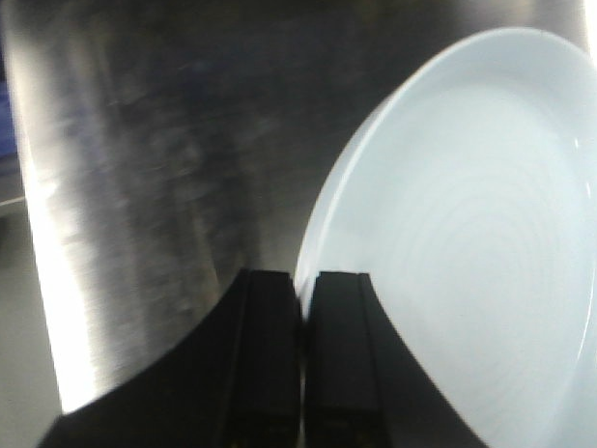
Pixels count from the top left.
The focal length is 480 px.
The held plate seen at (x=474, y=240) has a depth from the camera of 17.2 cm.
Looking at pixel (x=477, y=80) and pixel (x=584, y=147), the one further back is pixel (x=584, y=147).
Between pixel (x=333, y=84) and pixel (x=359, y=245), the one lying at greater depth is pixel (x=333, y=84).
From the viewpoint of this photo, pixel (x=111, y=95) is 29.4 cm away.
Of pixel (x=252, y=160) and pixel (x=10, y=353), the camera is farther from pixel (x=10, y=353).
The actual distance between pixel (x=584, y=147) and pixel (x=111, y=95) is close to 25.5 cm.
Between pixel (x=477, y=80) and pixel (x=359, y=245), the distance is 6.7 cm.
